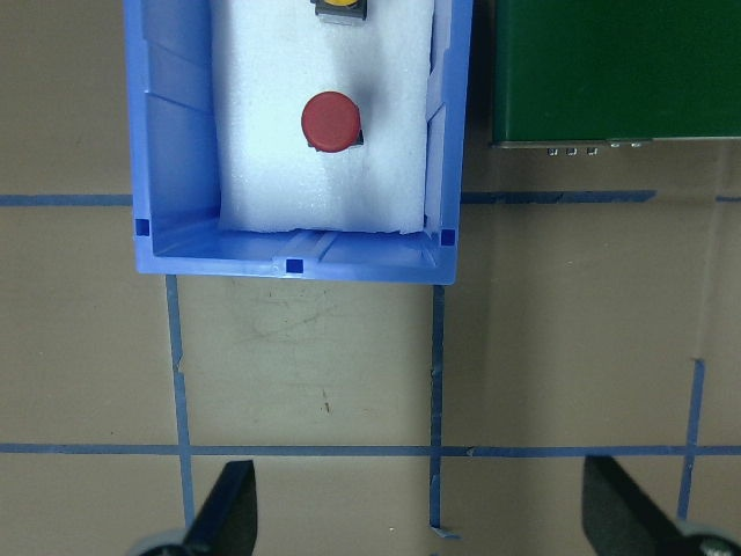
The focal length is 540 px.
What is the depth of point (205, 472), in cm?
51.3
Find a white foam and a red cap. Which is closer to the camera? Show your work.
White foam: at (279, 57), depth ≈ 40.9 cm
Red cap: at (330, 118), depth ≈ 34.4 cm
Compare the depths: 34.4 < 40.9
Closer: red cap
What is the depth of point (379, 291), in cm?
47.7
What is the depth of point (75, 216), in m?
0.467
